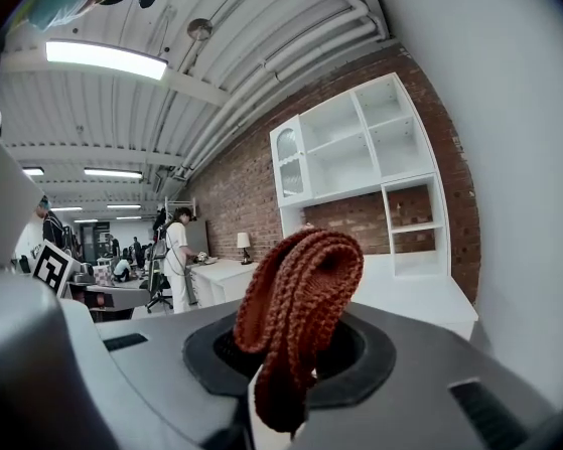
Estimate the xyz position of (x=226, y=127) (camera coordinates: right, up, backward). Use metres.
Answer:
(-0.755, 1.292, -1.765)

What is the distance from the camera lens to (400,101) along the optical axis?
62.8 cm

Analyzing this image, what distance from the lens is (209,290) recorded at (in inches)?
65.44

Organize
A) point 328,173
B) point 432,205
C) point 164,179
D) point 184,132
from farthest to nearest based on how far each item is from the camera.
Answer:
point 164,179 > point 184,132 > point 328,173 > point 432,205

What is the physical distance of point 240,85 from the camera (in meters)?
1.470

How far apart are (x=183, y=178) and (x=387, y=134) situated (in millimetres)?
3790

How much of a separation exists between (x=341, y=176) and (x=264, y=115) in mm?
1394

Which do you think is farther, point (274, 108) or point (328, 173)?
point (274, 108)

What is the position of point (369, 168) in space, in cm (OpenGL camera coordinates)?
(60.3, 39.0, -91.7)

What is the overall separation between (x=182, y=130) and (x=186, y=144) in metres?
0.440

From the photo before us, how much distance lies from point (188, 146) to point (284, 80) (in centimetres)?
232.8

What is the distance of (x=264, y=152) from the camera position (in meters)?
1.694

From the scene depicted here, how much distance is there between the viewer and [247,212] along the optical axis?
1.960 m

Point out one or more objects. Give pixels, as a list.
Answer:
- rust-red knitted cloth (296, 296)

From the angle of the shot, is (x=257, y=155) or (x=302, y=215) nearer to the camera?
(x=302, y=215)

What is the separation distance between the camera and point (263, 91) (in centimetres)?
126.6

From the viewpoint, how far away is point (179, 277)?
63.26 inches

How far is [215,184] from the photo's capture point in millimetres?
2558
